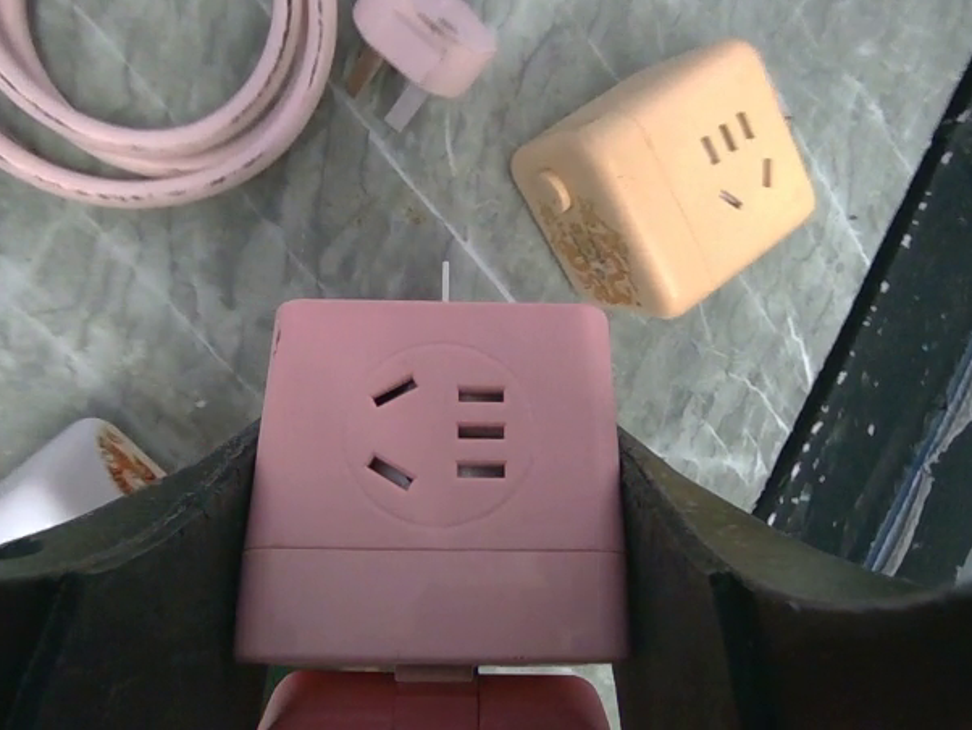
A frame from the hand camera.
If a depth image from this camera shows near things brighter, would the pink adapter at pixel (x=436, y=548) appear brighter than the socket at pixel (x=664, y=180)?
[A] no
[B] yes
[B] yes

If the arm swaps the places of the pink adapter at pixel (x=436, y=548) and the socket at pixel (x=664, y=180), which way does the pink adapter at pixel (x=436, y=548) travel in the image, left or right?
[A] right
[B] left
[A] right

Suppose a depth sensor's output is colored so far things are bright and near things are dark. Which of the pink adapter at pixel (x=436, y=548) or the socket at pixel (x=664, y=180) shows up darker?
[A] the pink adapter
[B] the socket
[A] the pink adapter

Would telling the robot to swing its gripper leftward in the camera frame send it toward it or away from it, with respect to the socket at pixel (x=664, y=180)?
[A] away from it
[B] toward it
[A] away from it

